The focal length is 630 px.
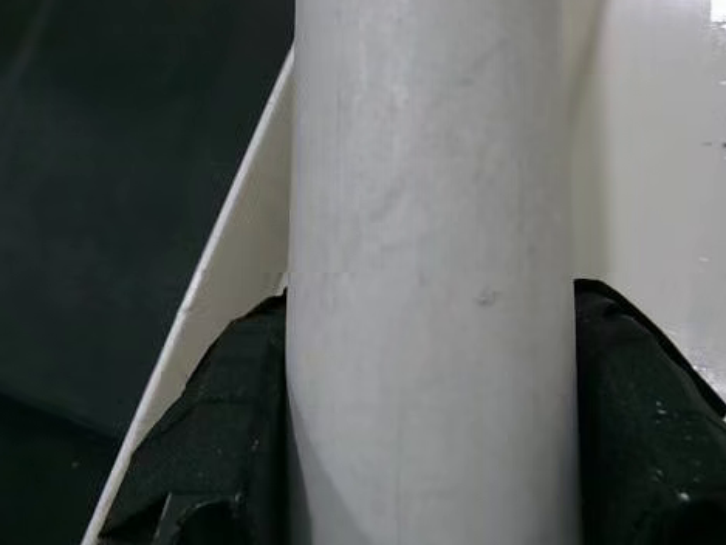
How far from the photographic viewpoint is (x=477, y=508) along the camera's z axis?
6.5 cm

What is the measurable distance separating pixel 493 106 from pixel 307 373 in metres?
0.037

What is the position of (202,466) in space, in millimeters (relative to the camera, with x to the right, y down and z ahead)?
(-16, 19, 63)

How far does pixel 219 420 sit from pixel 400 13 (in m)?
0.049

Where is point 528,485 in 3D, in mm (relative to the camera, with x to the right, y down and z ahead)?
(17, 22, 67)

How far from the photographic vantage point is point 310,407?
0.070 metres

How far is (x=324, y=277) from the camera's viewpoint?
0.234ft

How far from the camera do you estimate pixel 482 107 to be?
0.226 feet

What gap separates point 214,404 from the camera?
0.070 m

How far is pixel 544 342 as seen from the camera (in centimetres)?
6.9

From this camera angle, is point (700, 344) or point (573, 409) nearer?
point (573, 409)

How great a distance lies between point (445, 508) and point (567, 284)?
0.095ft

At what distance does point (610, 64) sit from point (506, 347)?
0.310ft

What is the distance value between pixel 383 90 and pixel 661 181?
7.7 centimetres

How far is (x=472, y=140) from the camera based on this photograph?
6.8 cm

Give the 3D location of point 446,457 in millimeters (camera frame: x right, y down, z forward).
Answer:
(9, 19, 65)

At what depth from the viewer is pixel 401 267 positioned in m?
0.067

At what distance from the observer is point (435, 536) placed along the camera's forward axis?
6.4 cm

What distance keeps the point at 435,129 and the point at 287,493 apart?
0.143ft

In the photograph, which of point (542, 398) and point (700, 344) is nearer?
point (542, 398)
